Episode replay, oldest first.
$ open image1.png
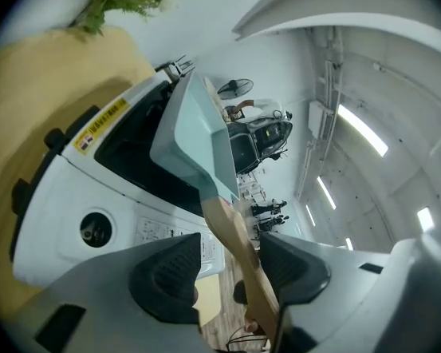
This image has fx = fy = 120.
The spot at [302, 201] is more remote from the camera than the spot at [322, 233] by 1.27 m.
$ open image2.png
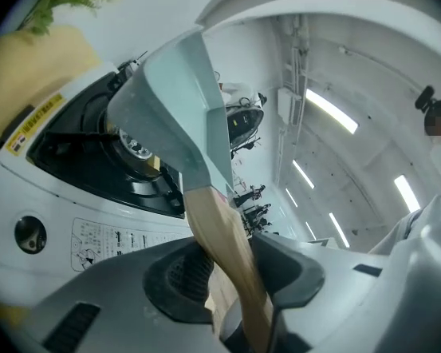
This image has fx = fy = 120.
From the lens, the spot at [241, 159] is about 4.66 m away.
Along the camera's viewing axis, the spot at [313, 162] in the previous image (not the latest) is 3.67 m out.
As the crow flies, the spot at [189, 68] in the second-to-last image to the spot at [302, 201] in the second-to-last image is 6.94 m.
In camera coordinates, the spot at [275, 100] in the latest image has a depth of 2.98 m.
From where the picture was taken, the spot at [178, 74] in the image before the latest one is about 1.26 m away.
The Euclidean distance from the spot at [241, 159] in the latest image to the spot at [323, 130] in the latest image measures 2.97 m.
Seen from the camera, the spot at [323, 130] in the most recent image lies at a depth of 2.39 m.
